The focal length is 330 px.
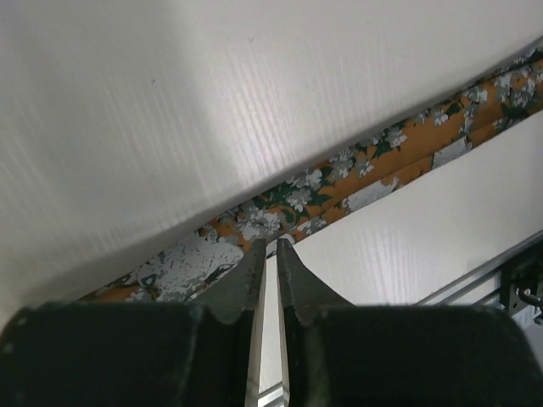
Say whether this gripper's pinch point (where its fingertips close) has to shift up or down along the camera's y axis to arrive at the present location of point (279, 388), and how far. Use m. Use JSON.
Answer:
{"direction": "down", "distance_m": 0.127}

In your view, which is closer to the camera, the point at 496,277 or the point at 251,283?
the point at 251,283

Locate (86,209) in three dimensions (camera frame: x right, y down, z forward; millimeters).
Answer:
(-91, 4, 160)

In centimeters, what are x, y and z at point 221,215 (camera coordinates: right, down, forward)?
(-2.9, 0.8, 18.6)

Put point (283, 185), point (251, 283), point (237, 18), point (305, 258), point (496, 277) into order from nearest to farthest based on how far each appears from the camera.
point (251, 283), point (237, 18), point (283, 185), point (305, 258), point (496, 277)

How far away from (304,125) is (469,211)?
0.18 metres

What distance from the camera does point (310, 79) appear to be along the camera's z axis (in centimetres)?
18.4

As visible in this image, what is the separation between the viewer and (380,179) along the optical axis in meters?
0.21

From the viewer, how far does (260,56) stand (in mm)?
170

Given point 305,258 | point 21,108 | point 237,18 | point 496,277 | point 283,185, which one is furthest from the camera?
point 496,277

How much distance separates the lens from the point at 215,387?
2.06 inches

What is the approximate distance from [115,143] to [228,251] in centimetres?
7.9

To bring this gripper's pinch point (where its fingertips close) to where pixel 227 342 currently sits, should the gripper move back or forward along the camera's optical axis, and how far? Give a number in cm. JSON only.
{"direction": "back", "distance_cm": 10.2}

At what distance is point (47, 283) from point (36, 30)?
115 millimetres

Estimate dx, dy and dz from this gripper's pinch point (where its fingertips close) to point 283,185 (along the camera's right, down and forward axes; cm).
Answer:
(0.8, -2.7, 4.4)

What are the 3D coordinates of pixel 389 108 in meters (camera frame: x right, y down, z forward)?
(0.073, -0.059, 0.210)

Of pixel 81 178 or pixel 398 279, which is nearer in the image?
pixel 81 178

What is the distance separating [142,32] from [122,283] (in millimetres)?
123

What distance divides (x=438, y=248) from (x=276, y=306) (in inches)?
5.78

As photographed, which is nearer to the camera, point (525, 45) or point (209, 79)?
point (209, 79)

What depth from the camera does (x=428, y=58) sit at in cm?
21.0

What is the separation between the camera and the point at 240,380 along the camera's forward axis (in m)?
0.07

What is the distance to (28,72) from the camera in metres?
0.14

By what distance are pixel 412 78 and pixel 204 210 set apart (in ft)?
0.51

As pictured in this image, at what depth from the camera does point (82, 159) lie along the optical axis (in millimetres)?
153

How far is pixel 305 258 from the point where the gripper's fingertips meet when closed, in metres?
0.08

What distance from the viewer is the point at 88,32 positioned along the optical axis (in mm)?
139
